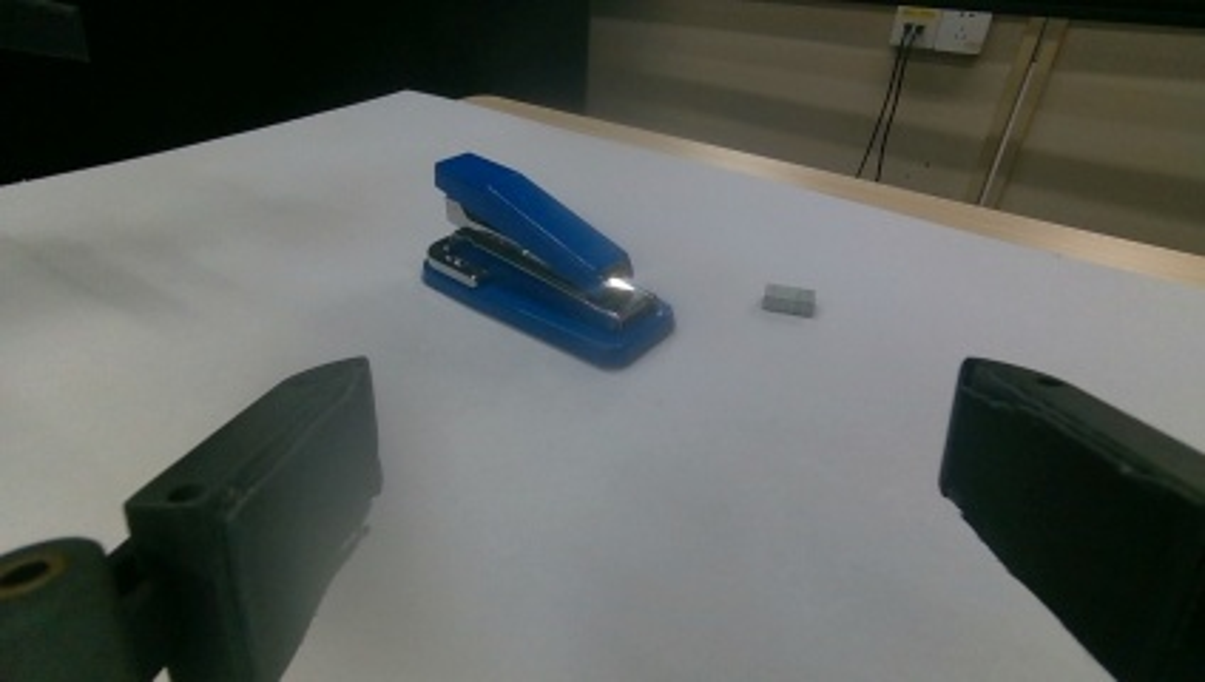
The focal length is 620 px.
<question>For this image, determine the depth of the stapler at (x=524, y=262). (in inches)</question>
<answer>11.5</answer>
<question>Is the stapler at (x=524, y=262) small enough across to fit a 3.7 inches opening? Yes or no?</question>
<answer>yes</answer>
